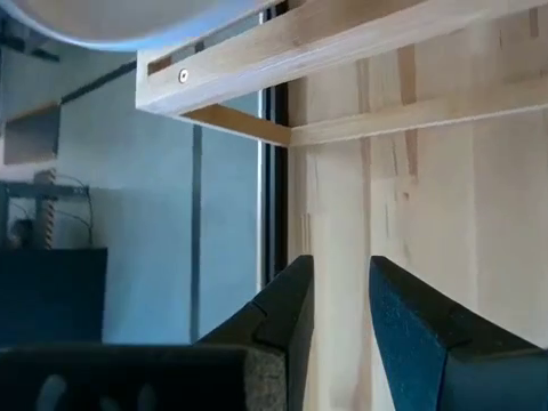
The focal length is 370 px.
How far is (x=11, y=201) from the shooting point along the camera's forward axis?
2834mm

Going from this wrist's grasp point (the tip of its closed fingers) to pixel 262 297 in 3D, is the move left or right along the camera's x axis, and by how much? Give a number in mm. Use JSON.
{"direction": "left", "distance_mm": 24}

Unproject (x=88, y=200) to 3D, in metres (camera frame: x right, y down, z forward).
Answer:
(-1.329, -0.036, 2.808)

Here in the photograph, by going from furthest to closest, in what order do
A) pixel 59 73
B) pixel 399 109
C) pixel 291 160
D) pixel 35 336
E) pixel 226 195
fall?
pixel 59 73 > pixel 35 336 > pixel 226 195 > pixel 291 160 > pixel 399 109

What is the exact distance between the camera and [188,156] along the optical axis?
1996mm

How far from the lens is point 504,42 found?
10.06 inches

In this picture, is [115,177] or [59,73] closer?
[115,177]

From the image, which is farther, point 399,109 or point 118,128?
point 118,128

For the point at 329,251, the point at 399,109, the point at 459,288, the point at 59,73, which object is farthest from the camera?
the point at 59,73

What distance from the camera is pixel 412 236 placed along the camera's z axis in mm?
295

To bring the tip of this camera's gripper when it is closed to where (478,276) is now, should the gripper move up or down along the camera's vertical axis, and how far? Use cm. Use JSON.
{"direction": "down", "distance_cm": 3.3}

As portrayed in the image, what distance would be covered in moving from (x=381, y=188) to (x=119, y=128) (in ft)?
8.337

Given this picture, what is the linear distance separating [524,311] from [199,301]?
177.3 cm

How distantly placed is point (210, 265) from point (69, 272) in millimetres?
1164

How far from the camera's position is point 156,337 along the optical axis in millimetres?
2119

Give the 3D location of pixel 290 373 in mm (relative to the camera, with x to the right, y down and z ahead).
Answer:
(3, 25, 54)

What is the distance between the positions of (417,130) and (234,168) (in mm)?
1478

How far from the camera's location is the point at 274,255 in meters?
0.382

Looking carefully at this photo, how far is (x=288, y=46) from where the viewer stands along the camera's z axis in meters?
0.175

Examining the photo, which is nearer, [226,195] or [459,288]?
[459,288]

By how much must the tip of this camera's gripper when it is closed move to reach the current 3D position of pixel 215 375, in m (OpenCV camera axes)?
(-0.027, -0.004, -0.072)

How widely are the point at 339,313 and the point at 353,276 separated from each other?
0.125ft

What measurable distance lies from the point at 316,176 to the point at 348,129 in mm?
56

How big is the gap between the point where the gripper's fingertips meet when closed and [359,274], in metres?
0.230

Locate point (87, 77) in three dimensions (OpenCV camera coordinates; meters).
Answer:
(-1.390, -0.964, 2.922)

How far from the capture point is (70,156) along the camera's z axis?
3.056m

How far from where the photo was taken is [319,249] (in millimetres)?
358
